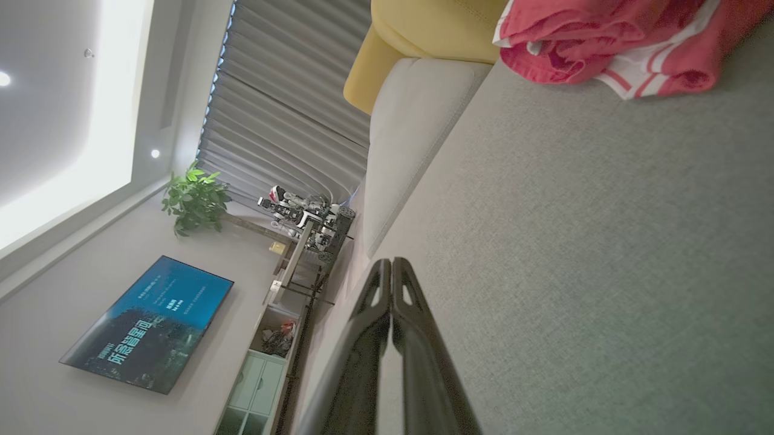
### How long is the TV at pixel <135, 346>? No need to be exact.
Approximately 110 centimeters

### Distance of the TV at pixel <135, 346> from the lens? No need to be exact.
Approximately 213 centimeters

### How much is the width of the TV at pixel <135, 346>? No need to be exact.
Approximately 72 centimeters

